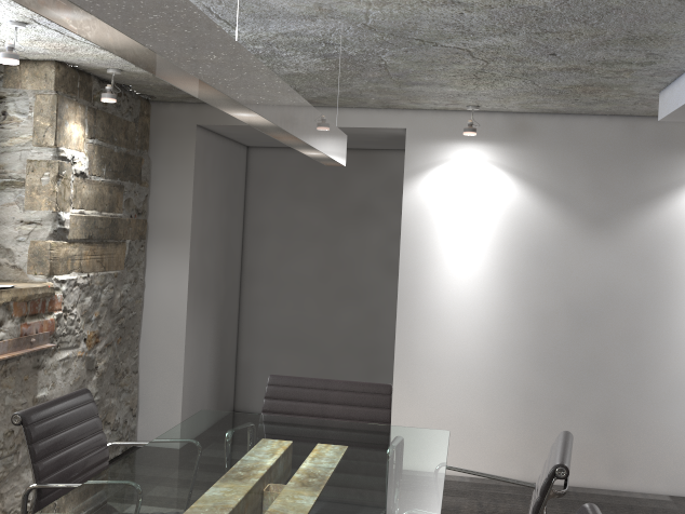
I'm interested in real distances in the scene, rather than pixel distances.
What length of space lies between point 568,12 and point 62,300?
2817 mm

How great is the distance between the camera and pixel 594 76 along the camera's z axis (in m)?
4.32

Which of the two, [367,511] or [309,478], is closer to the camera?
[367,511]

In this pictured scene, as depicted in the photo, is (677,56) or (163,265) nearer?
(677,56)

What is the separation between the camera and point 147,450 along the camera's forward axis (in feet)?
9.32

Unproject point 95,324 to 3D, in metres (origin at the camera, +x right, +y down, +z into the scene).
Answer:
(-1.34, 0.37, 5.17)

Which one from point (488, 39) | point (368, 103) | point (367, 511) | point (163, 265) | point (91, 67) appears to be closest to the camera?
point (367, 511)

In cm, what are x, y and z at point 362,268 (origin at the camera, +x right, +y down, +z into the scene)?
(15, 8, 712)

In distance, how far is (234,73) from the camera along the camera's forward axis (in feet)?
5.96

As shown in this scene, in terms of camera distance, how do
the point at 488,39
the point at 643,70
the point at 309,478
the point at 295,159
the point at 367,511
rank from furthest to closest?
the point at 295,159 → the point at 643,70 → the point at 488,39 → the point at 309,478 → the point at 367,511

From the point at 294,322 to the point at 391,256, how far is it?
882 millimetres

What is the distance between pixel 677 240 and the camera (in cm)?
550

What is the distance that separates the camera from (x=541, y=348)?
18.4ft

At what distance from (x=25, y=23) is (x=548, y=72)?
224 centimetres

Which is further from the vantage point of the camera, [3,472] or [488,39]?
[3,472]

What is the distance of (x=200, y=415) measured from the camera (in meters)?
3.43

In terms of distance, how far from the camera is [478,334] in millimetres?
5661

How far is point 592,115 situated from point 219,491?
151 inches

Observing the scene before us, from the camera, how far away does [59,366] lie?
4.74 meters

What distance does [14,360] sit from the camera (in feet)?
13.9

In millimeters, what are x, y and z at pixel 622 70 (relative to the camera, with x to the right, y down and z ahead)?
(1206, -803, 4145)

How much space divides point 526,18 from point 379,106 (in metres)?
2.40

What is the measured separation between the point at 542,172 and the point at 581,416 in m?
1.43
